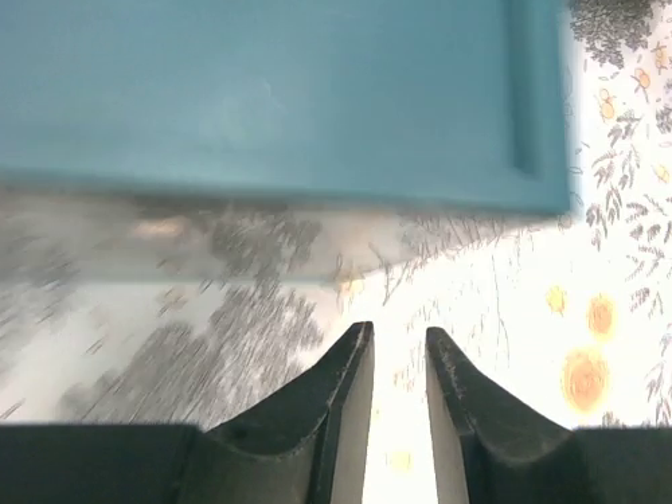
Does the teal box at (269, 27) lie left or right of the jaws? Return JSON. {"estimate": "left"}
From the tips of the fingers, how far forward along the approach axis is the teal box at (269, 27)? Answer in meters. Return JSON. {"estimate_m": 0.018}
